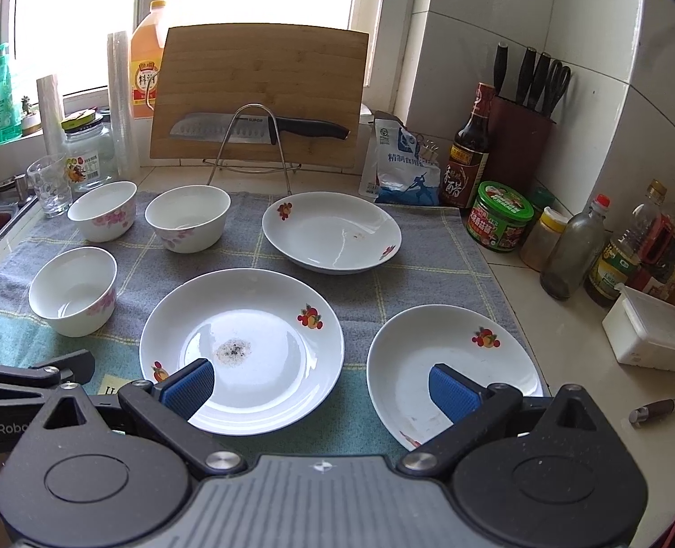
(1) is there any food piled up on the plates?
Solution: no, there isn't
(2) Guess how far the spot at pixel (158, 360) is from the lens.
Solution: around 10.1 inches
(3) What depth does the camera see the back plate at (332, 233) at?
Solution: around 18.2 inches
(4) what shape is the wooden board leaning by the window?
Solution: roughly rectangular
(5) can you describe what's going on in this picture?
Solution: it's a kitchen counter by a window, with white bowls and plates set out on a checked cloth. behind them are a wooden cutting board, a knife and some bottles and jars, and a robot's gripper with blue pads reaches in from the bottom.
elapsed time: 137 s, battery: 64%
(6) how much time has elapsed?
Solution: 137 seconds have elapsed.
